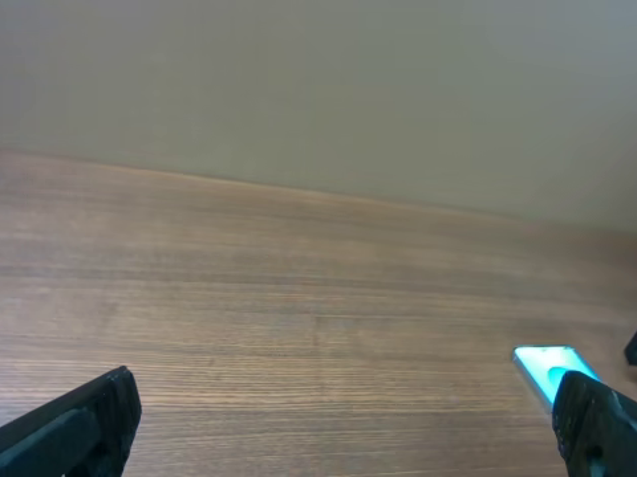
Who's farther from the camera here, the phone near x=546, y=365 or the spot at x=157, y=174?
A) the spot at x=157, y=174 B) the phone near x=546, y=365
A

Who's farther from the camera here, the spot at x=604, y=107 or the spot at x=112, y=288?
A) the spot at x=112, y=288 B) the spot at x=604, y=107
B

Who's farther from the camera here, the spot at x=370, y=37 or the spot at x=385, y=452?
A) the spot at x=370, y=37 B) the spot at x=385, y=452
A

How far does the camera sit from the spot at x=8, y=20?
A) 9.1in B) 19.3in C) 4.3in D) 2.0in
B

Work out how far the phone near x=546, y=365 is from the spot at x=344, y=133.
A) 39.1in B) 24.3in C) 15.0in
C

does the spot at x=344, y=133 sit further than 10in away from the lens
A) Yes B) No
A

